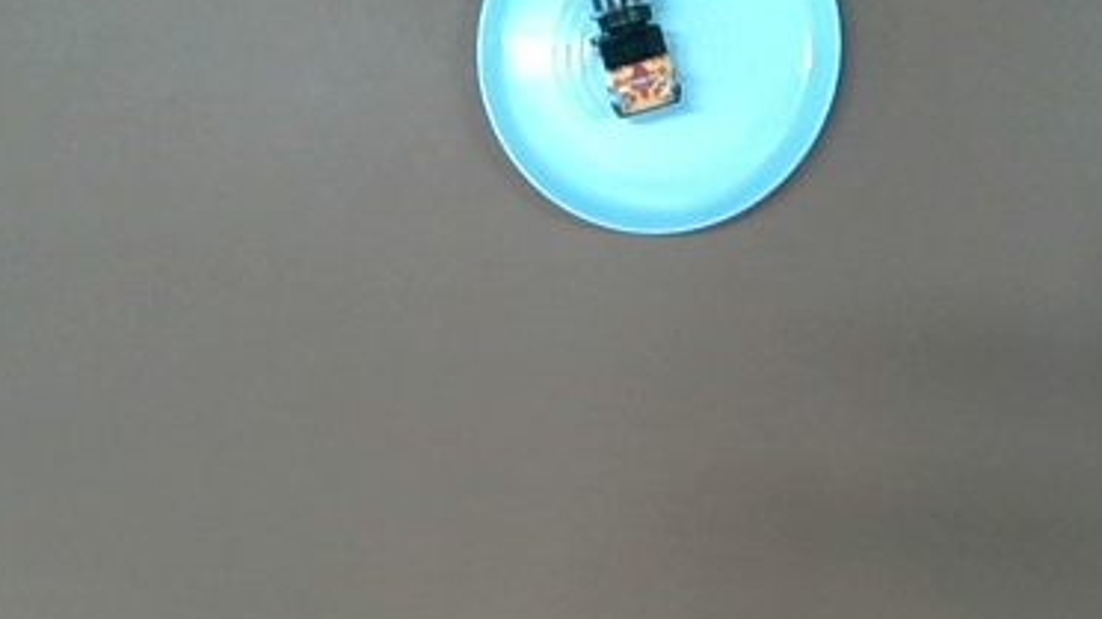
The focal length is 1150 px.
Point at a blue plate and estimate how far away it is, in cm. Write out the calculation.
Location: (745, 13)
Endpoints: (478, 47), (839, 47)
Apparent size = 839 − 478 = 361 px
Real size ≈ 18.5 cm
Depth = focal length × real size ÷ apparent size = 1150 × 18.5 ÷ 361 = 58.9 cm
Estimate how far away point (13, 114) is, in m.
0.648
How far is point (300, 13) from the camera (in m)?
0.621
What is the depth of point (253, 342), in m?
0.657
